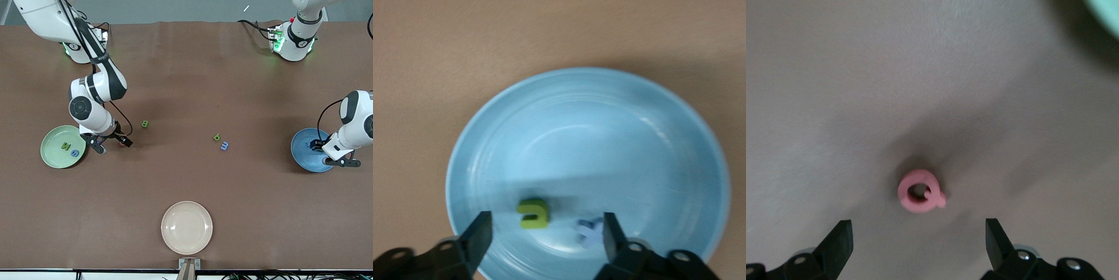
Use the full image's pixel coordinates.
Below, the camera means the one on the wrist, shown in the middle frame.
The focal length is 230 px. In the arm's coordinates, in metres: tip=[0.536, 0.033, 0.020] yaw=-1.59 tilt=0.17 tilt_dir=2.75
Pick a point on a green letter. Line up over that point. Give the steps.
Green letter: at (534, 213)
Where the gripper would land: (549, 213)
Gap right in the image ≈ -0.012 m
Gap up in the image ≈ 0.002 m
Image right, in the arm's axes = (cos(yaw), sin(yaw)) = (cos(-1.59), sin(-1.59)) = (-0.019, -1.000)
Image up, in the arm's axes = (-sin(yaw), cos(yaw)) = (1.000, -0.019)
Move = gap right × image right + gap up × image up = -0.012 × (-0.019, -1.000) + 0.002 × (1.000, -0.019) = (0.002, 0.012) m
Target = tip + move = (0.536, 0.033) + (0.002, 0.012) = (0.538, 0.045) m
Length of the move = √(0.002² + 0.012²) = 0.012 m
Lined up to begin with (within 0.02 m)? 0.012 < 0.02, so yes
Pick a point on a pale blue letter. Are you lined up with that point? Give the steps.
Pale blue letter: at (589, 231)
Where the gripper would land: (549, 213)
Gap right in the image ≈ 0.032 m
Gap up in the image ≈ -0.015 m
Image right, in the arm's axes = (cos(yaw), sin(yaw)) = (cos(-1.59), sin(-1.59)) = (-0.019, -1.000)
Image up, in the arm's axes = (-sin(yaw), cos(yaw)) = (1.000, -0.019)
Move = gap right × image right + gap up × image up = 0.032 × (-0.019, -1.000) + (-0.015) × (1.000, -0.019) = (-0.016, -0.032) m
Target = tip + move = (0.536, 0.033) + (-0.016, -0.032) = (0.520, 0.001) m
Length of the move = √((-0.016)² + (-0.032)²) = 0.036 m
Lined up (within 0.02 m)? 0.036 ≥ 0.02, so no
